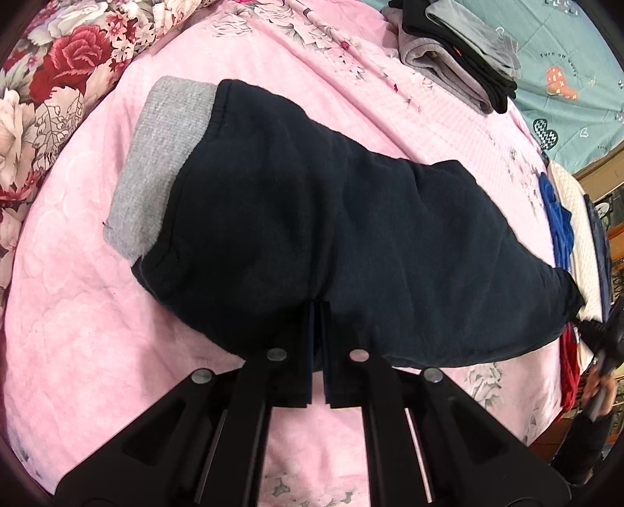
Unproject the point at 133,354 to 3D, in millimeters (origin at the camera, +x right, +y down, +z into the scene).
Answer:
(-90, 54, 87)

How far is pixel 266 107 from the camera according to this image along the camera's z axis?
0.316 feet

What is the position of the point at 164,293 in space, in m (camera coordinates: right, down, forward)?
(-0.065, 0.020, 0.089)

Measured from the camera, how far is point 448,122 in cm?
25.9

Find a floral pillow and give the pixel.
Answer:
(46, 97)

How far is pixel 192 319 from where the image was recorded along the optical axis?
9.7 cm

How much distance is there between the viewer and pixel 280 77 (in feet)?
0.58

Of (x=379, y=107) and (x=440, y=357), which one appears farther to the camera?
(x=379, y=107)

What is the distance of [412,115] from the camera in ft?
0.75

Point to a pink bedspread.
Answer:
(78, 331)

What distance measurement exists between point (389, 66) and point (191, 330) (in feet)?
1.19

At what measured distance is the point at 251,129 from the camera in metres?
0.10

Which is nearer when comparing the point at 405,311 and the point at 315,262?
the point at 315,262

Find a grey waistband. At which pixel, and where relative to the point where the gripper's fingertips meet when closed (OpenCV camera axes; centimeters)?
(155, 168), offset (-6.5, -6.8, -5.0)

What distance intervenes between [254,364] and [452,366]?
15.4cm

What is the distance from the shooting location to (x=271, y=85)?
17.1cm

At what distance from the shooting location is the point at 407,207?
0.15 metres

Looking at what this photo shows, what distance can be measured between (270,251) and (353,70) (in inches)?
9.62

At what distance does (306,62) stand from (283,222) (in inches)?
8.08

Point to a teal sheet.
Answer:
(565, 71)

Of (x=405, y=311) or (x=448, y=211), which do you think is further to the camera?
(x=448, y=211)
